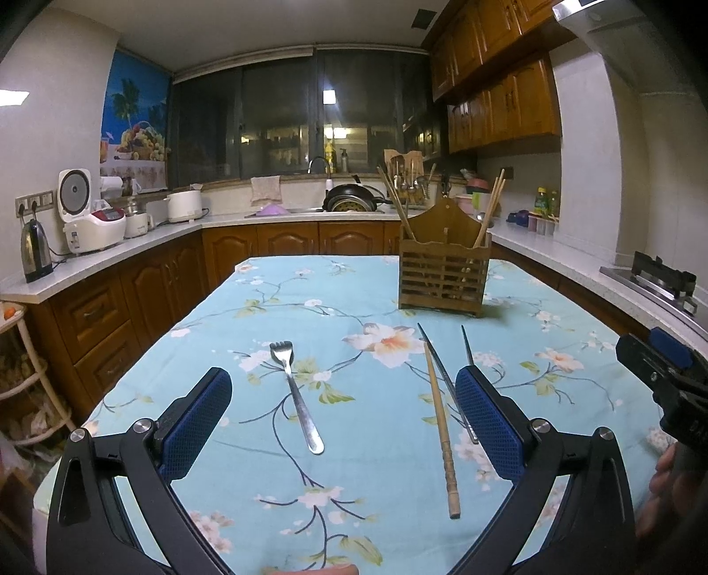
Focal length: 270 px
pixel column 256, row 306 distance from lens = 0.5 meters.
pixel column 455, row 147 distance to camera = 1.7 meters.
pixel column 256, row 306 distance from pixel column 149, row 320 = 0.9 meters.
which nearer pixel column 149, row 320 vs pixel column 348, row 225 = Pixel column 149, row 320.
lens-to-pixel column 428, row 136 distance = 1.9 meters.
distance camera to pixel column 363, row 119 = 1.8 meters.
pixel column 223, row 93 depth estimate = 1.7 meters.
